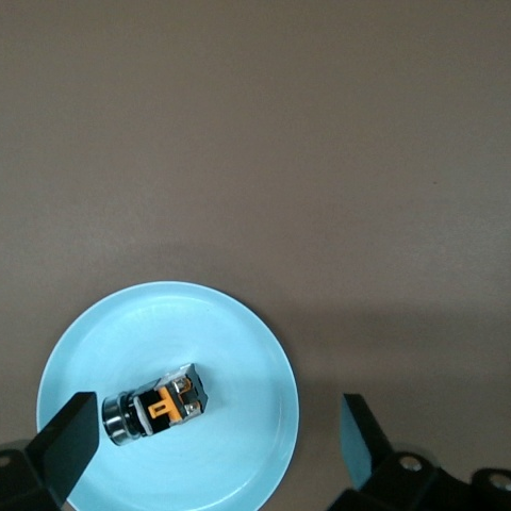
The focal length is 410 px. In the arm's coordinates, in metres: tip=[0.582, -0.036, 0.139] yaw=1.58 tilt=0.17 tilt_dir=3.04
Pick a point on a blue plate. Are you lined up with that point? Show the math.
Blue plate: pixel (218, 462)
Spot straight below the gripper: (228, 359)
Offset right in the picture ≈ -0.008 m
Offset up in the picture ≈ -0.075 m
Picture right, in the arm's axes = (cos(yaw), sin(yaw)) = (cos(1.58), sin(1.58)) = (-0.009, 1.000)
Picture up, in the arm's axes = (-sin(yaw), cos(yaw)) = (-1.000, -0.009)
Move = offset right × picture right + offset up × picture up = -0.008 × (-0.009, 1.000) + (-0.075) × (-1.000, -0.009) = (0.075, -0.007) m
New position = tip + move = (0.582, -0.036) + (0.075, -0.007) = (0.657, -0.043) m
Distance to move = √(0.075² + (-0.007)²) = 0.075 m
Lined up (within 0.02 m)? 0.075 ≥ 0.02, so no
